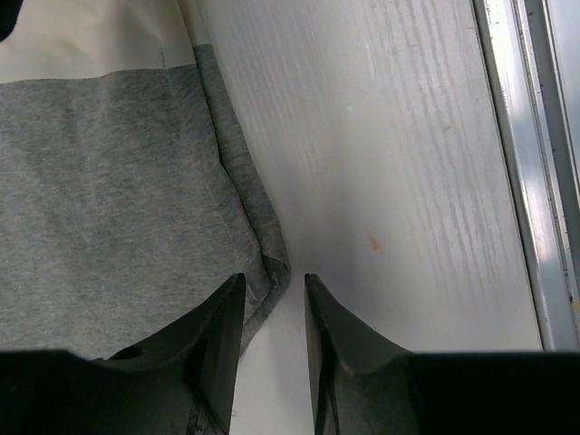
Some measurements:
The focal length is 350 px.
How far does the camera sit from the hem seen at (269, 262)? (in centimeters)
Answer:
The hem seen at (269, 262) sits about 16.1 centimeters away.
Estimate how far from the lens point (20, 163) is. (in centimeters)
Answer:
About 17.9 centimeters from the camera.
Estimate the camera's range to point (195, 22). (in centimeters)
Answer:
Roughly 14.7 centimeters.
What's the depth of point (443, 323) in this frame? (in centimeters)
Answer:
Maybe 15.2 centimeters.
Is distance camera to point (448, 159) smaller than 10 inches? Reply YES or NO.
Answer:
YES
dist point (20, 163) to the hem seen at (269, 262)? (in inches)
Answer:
~5.5 inches
